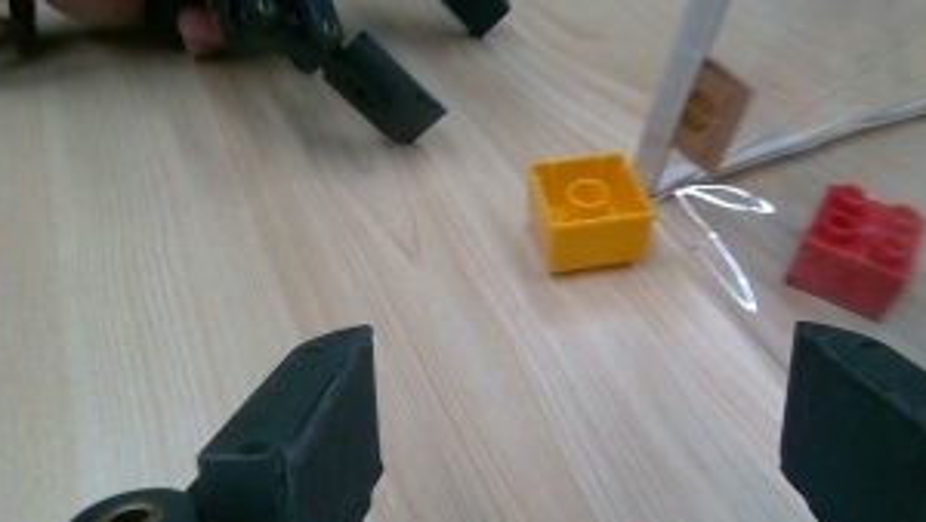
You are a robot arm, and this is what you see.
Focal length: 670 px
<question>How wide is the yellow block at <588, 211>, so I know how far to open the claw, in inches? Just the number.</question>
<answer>1.4</answer>
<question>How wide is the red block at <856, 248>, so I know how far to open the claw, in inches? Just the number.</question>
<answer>1.2</answer>
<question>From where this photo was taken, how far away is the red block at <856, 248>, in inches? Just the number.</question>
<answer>7.8</answer>
